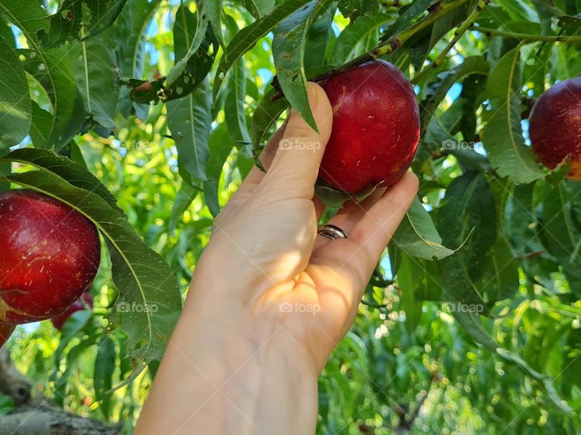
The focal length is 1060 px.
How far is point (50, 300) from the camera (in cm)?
51.7
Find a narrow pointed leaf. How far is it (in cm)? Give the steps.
Position in the image: (508, 122)
Endpoints: (501, 58), (516, 182)
Span in pixels = sqrt((516 - 501)^2 + (182 - 58)^2) = 125 px
Real span ≈ 7.8 cm
Distance = focal length * real span / span in pixels = 1060 * 7.8 / 125 = 66.1 cm
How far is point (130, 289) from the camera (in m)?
0.52
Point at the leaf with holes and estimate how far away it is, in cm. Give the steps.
Position in the image: (128, 263)
Endpoints: (53, 167), (168, 337)
Span in pixels = sqrt((168 - 53)^2 + (337 - 167)^2) = 205 px
Real span ≈ 10.0 cm
Distance = focal length * real span / span in pixels = 1060 * 10.0 / 205 = 51.7 cm
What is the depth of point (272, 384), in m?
0.53
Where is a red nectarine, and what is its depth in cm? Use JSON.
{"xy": [27, 256], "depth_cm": 50.9}
